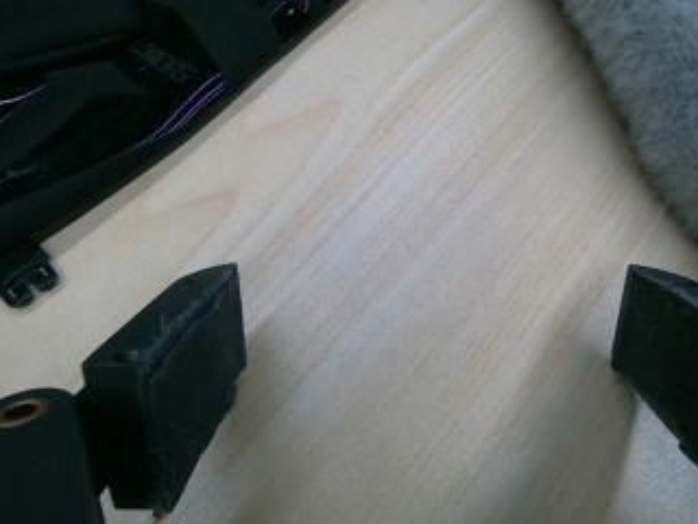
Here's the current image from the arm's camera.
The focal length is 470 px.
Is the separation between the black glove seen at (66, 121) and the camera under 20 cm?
Yes.
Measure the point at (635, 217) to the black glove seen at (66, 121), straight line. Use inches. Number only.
5.9
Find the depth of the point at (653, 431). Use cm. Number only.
9.1
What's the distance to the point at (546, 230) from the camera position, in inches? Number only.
4.5
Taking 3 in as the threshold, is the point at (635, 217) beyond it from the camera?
Yes.
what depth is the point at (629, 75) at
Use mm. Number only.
114
